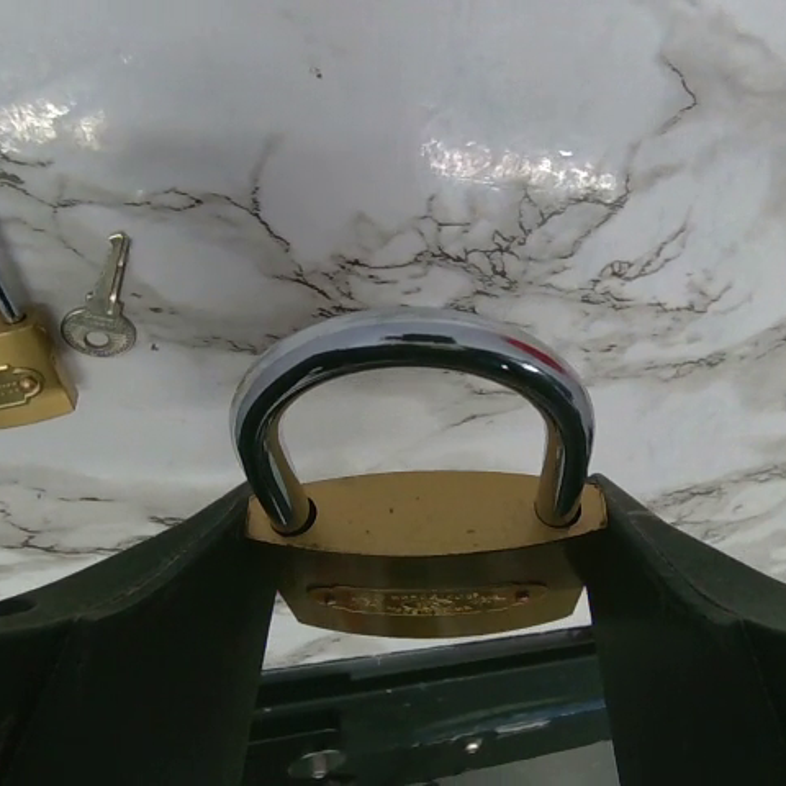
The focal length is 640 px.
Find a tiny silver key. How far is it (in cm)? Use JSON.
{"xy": [94, 328], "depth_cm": 15.4}
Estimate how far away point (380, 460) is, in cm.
21.2
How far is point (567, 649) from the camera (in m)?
0.351
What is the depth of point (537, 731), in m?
0.407
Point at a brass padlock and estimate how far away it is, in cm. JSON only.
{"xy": [411, 555], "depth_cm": 11.5}
